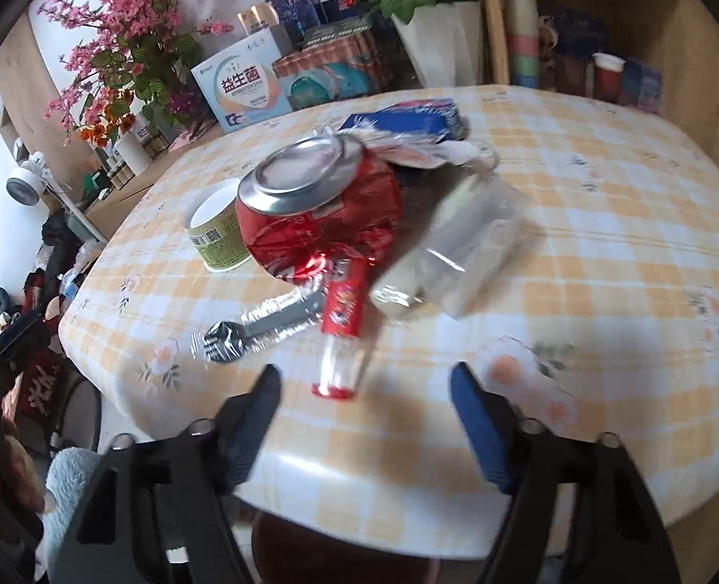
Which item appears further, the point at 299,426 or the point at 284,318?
the point at 284,318

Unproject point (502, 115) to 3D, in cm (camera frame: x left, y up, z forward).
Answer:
(-19.1, 23.9, 31.3)

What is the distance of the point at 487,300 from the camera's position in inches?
6.82

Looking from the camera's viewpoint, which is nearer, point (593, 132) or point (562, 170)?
point (562, 170)

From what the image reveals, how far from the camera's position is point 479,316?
168 mm

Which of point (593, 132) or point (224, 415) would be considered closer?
point (224, 415)

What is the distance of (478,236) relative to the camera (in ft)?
0.55

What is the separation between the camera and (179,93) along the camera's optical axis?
0.73 m

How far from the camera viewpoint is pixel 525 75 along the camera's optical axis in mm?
370

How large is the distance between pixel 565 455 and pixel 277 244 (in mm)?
174

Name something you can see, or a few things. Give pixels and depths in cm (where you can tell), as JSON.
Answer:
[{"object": "red tube", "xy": [341, 323], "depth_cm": 16.9}, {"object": "table", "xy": [607, 227], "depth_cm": 17.5}, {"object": "crushed red can", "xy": [318, 217]}]

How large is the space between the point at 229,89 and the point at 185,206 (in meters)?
0.44

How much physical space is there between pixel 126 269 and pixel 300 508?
0.42 meters

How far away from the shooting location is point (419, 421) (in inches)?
5.68

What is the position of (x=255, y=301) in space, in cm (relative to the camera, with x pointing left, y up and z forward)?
(8.3, -0.8, 22.6)

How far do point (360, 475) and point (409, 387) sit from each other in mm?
56

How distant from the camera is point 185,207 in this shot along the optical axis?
1.277 feet

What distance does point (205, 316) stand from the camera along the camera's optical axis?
0.765 feet
